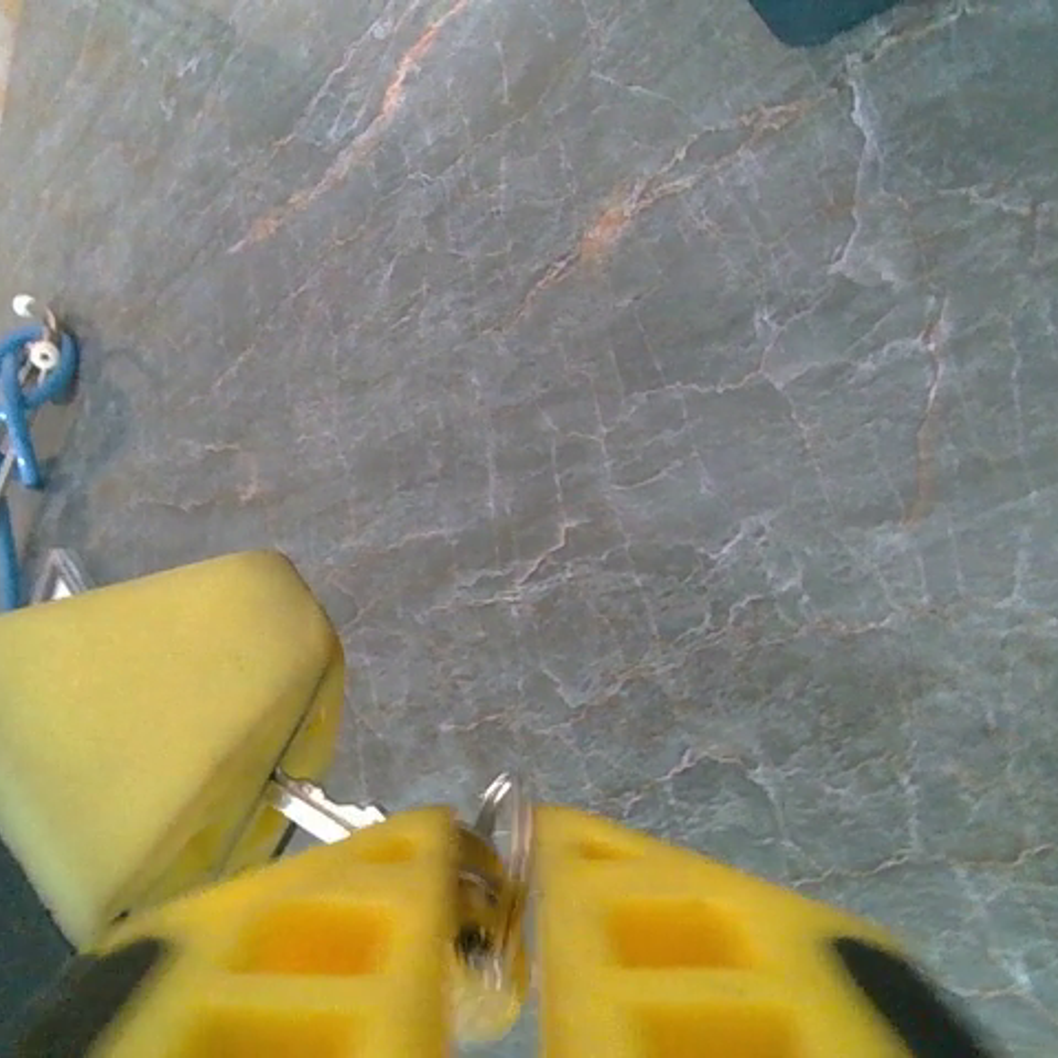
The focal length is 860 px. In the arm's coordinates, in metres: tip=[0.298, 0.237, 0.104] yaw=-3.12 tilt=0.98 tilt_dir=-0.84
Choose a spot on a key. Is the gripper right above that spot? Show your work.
Key: pixel (322, 810)
Spot straight below the gripper: (497, 845)
Gap right in the picture ≈ -0.031 m
Gap up in the picture ≈ 0.002 m
Picture right, in the arm's axes = (cos(yaw), sin(yaw)) = (cos(-3.12), sin(-3.12)) = (-1.000, -0.022)
Picture up, in the arm's axes = (-sin(yaw), cos(yaw)) = (0.022, -1.000)
Move = gap right × picture right + gap up × picture up = -0.031 × (-1.000, -0.022) + 0.002 × (0.022, -1.000) = (0.031, -0.001) m
Goal = tip + move = (0.298, 0.237) + (0.031, -0.001) = (0.329, 0.236) m
Length of the move = √(0.031² + (-0.001)²) = 0.031 m
Lined up (within 0.02 m)? 0.031 ≥ 0.02, so no
